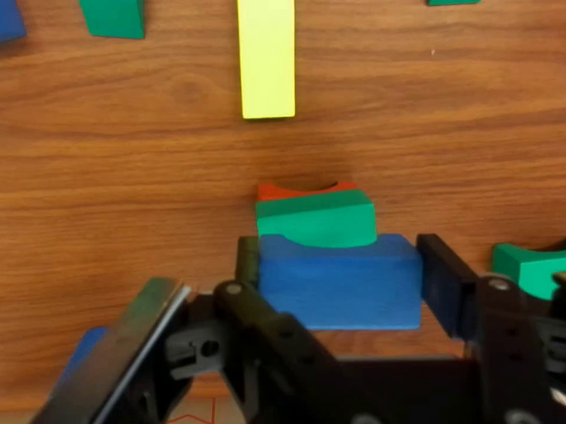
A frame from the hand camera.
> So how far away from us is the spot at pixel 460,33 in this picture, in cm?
I'd estimate 25.4 centimetres.
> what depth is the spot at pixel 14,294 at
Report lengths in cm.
Roughly 29.0 centimetres from the viewpoint.
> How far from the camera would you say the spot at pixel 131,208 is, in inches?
10.9 inches from the camera.
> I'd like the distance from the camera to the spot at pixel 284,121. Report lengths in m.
I'd estimate 0.265 metres.
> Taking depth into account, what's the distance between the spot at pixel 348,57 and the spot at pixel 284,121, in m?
About 0.052 metres.
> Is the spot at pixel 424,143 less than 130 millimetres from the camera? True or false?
false
